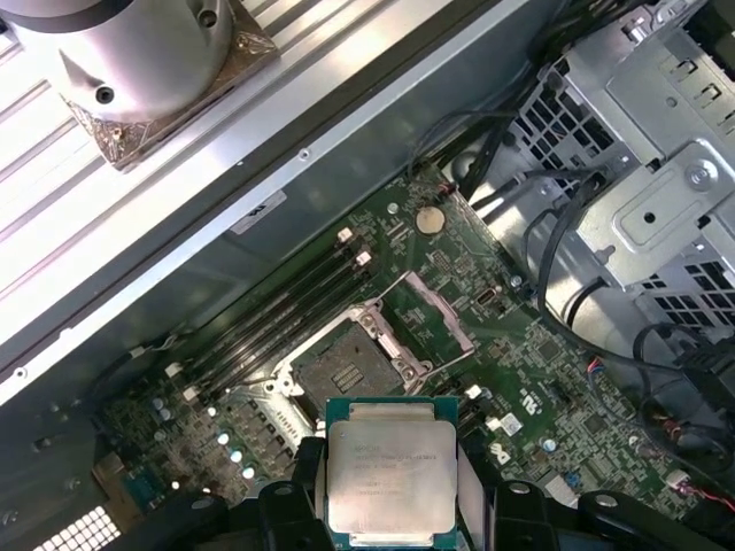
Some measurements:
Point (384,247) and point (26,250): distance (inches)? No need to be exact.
About 11in.

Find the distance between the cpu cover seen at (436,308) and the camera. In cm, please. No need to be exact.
It's 32cm away.

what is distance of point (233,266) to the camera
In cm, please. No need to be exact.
26cm, roughly.

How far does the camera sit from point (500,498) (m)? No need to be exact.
It's about 0.11m away.

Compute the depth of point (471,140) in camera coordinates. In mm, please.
Looks like 345mm.

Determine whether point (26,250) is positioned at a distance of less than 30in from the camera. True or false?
True

